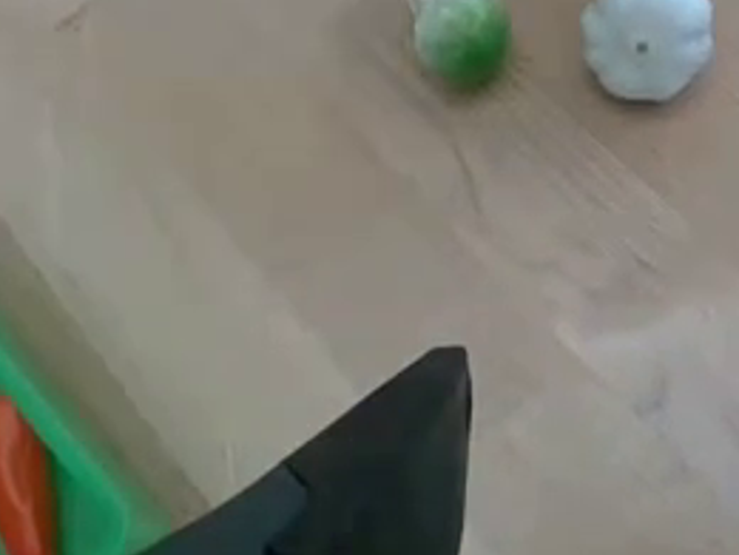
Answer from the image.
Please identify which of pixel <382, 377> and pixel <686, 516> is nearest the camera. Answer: Pixel <686, 516> is nearer.
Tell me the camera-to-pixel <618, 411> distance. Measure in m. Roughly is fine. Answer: 0.22 metres.
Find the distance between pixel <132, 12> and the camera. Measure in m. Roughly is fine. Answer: Depth: 0.31 metres.
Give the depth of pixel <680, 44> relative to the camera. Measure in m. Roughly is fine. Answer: The depth is 0.23 metres.
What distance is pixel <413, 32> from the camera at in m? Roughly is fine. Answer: 0.26 metres from the camera.
